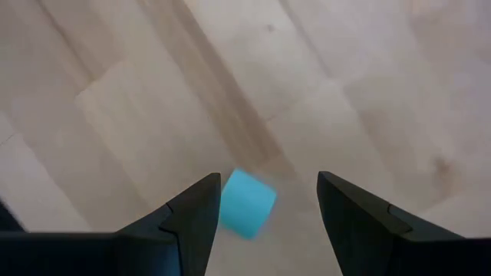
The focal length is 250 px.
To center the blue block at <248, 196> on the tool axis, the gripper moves 0.4 inches left and 1.0 inches down.
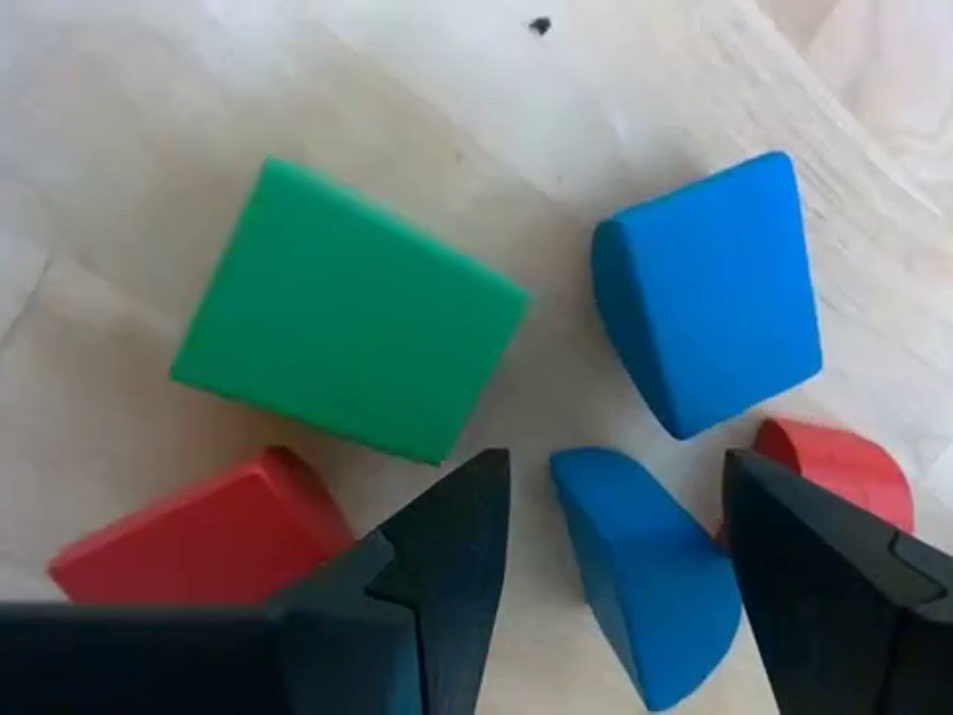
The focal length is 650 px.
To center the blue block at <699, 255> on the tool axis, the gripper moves 0.5 inches right and 1.4 inches up.
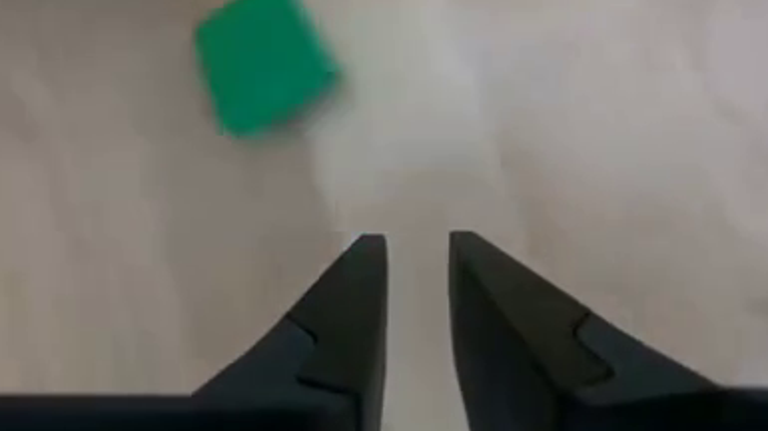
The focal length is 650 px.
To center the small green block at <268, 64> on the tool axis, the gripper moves 1.2 inches left and 0.8 inches up.
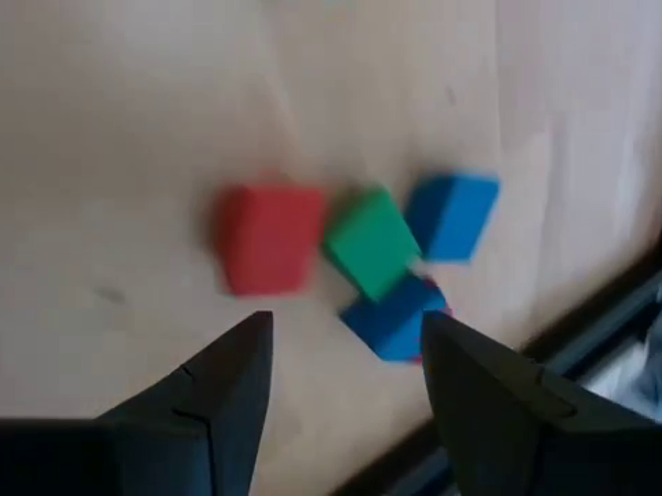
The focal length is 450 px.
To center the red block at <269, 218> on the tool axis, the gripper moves 0.9 inches left and 0.6 inches up.
